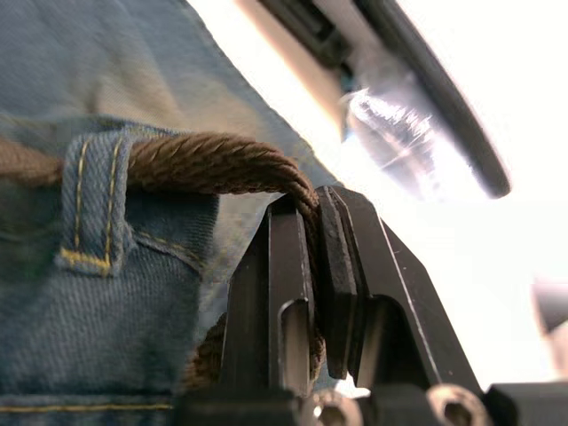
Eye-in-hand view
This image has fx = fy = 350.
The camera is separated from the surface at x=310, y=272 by 64 mm.
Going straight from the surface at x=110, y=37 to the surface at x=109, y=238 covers 149 mm.
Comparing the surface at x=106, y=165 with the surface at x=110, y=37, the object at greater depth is the surface at x=110, y=37.
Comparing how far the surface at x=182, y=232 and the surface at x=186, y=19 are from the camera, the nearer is the surface at x=182, y=232.
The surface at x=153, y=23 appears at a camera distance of 223 mm.
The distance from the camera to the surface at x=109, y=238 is 85 mm.
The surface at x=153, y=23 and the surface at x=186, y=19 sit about 32 mm from each other.
